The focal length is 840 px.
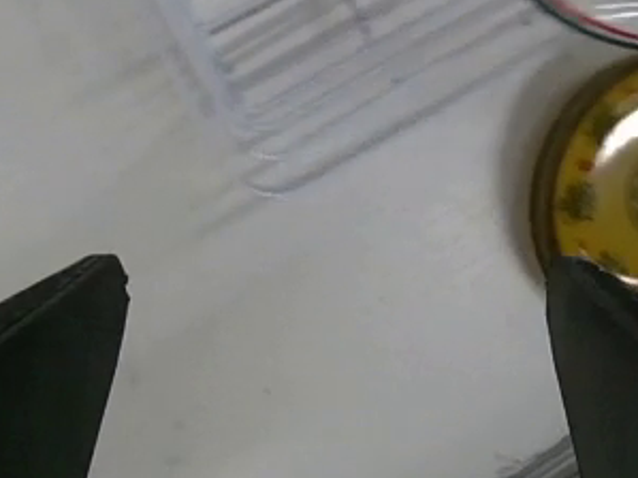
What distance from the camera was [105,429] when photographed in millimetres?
408

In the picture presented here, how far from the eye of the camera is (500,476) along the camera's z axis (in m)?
0.45

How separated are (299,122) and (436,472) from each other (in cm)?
19.9

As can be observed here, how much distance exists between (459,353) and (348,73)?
15.4cm

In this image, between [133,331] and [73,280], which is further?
[133,331]

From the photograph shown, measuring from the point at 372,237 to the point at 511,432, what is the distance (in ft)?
0.44

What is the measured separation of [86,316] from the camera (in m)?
0.14

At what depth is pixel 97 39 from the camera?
0.36 meters

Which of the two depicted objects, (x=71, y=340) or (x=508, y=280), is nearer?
(x=71, y=340)

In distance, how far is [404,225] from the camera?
407 mm

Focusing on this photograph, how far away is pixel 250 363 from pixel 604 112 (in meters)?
0.21

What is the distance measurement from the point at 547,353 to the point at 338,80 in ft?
0.60

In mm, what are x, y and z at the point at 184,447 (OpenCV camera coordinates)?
(-65, 101, 417)

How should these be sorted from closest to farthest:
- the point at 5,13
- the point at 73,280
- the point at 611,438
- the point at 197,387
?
the point at 611,438
the point at 73,280
the point at 5,13
the point at 197,387

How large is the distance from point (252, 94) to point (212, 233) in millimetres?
67

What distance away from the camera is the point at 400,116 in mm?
393

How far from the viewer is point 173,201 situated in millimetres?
386

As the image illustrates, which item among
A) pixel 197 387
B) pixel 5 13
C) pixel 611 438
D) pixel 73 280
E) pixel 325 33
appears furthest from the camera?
pixel 197 387

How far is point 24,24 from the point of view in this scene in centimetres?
35.5

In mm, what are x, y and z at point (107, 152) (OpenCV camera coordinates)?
(-94, -39, 375)

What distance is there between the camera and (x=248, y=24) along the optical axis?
37.1 cm

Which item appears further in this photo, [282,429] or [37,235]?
[282,429]

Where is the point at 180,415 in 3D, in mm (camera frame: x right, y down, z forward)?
(-66, 84, 412)
